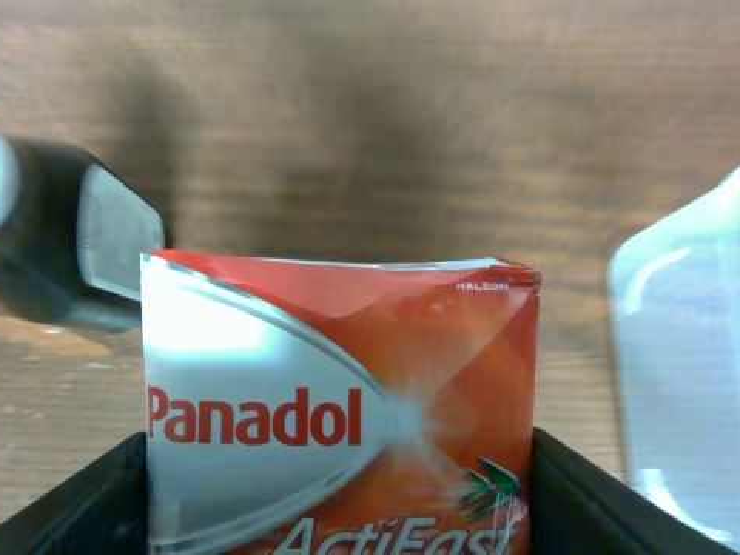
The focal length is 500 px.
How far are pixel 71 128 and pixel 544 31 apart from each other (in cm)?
20.3

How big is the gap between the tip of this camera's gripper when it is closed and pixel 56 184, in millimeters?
91

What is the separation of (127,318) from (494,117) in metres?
0.160

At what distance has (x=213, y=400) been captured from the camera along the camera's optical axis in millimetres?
76

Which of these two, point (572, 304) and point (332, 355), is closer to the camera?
point (332, 355)

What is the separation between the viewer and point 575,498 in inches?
2.91

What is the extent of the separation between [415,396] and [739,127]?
8.10 inches

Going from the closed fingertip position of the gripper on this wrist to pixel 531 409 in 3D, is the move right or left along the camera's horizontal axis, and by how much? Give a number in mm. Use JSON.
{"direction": "right", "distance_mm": 36}

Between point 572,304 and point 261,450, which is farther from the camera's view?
point 572,304

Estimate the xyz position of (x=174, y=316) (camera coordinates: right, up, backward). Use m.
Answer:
(-0.031, -0.006, -0.077)

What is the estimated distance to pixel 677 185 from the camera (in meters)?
0.204

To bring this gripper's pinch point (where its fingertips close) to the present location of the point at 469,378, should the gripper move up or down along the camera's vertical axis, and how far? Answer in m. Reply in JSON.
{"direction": "up", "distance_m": 0.018}

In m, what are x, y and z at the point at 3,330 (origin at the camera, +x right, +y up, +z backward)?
(-0.143, -0.021, -0.182)

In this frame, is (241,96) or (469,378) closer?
(469,378)

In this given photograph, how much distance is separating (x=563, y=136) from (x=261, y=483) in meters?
0.183

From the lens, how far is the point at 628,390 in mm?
188

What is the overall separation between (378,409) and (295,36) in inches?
7.23

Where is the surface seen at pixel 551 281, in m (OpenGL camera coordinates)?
(0.068, -0.001, -0.195)

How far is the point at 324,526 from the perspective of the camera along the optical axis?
0.077 meters

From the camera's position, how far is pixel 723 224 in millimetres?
201

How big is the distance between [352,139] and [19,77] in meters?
0.147

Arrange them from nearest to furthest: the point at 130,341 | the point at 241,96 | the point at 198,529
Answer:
the point at 198,529, the point at 130,341, the point at 241,96

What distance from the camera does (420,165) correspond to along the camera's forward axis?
20.2cm

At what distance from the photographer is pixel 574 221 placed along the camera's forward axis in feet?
0.655

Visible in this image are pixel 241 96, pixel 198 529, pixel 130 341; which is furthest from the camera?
pixel 241 96

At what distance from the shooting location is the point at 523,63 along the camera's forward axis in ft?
0.695

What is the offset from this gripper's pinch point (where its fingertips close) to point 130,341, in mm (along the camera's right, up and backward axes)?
(-82, 9, -89)
